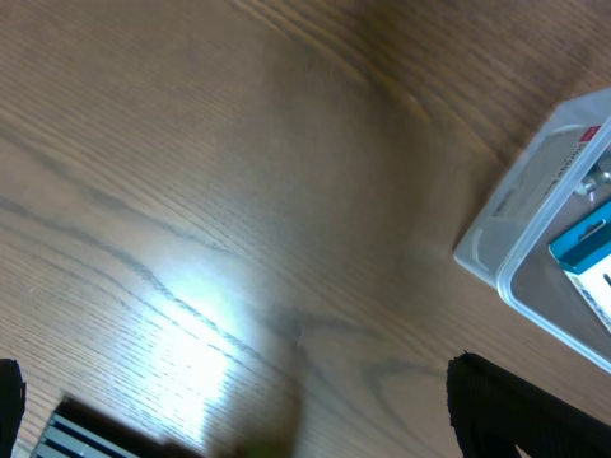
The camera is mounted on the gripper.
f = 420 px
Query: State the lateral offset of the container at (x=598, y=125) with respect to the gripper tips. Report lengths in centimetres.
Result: Right 22.9 centimeters.
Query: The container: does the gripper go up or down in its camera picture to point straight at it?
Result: Up.
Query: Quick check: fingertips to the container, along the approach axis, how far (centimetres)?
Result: About 19.8 centimeters.
